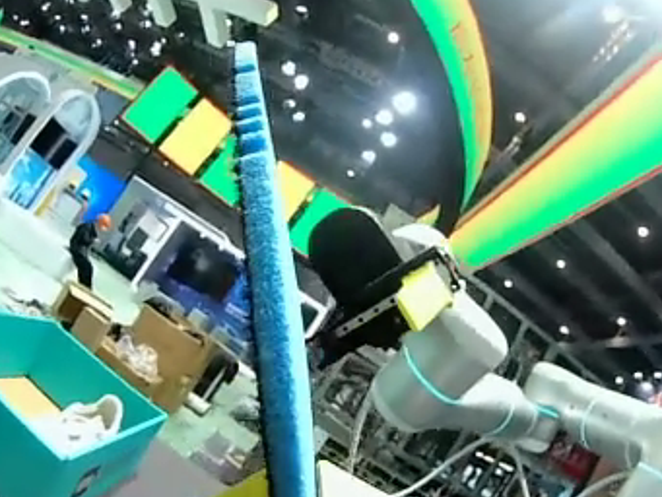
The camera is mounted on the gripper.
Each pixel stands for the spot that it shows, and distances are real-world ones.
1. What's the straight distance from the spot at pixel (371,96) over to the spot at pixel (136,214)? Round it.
4.7 meters
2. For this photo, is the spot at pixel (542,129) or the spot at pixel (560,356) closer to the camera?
the spot at pixel (560,356)
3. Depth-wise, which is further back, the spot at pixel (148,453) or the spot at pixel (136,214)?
the spot at pixel (136,214)
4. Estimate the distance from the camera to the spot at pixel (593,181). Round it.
4.2 meters
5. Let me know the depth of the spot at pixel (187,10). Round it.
6.4 meters
